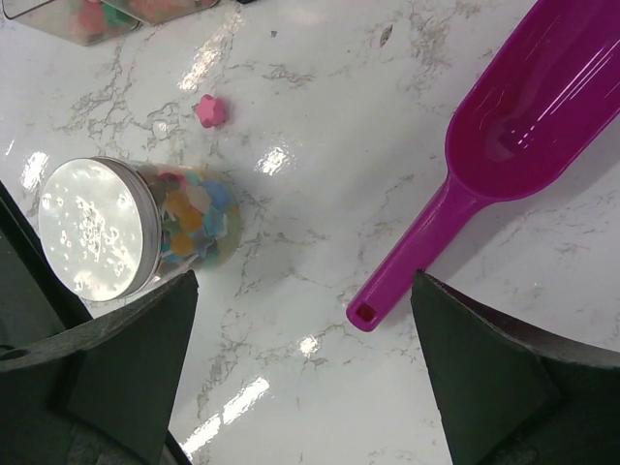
In this photo, does the surface at x=19, y=220 lie less than 30 centimetres from the point the shot was taken from? Yes or no?
no
In this photo, does the small jar near x=145, y=228 lie less than 34 centimetres from the point the shot was taken from? Yes or no?
yes
In this photo, does the purple scoop near x=523, y=126 lie less than 40 centimetres from the point the shot was taken from? Yes or no?
yes
In this photo, does the surface at x=332, y=431 lie less than 63 centimetres from the point the shot was taken from? Yes or no?
yes
In this photo, does the surface at x=327, y=318 lie less than 10 centimetres from the point the shot was taken from? Yes or no?
no
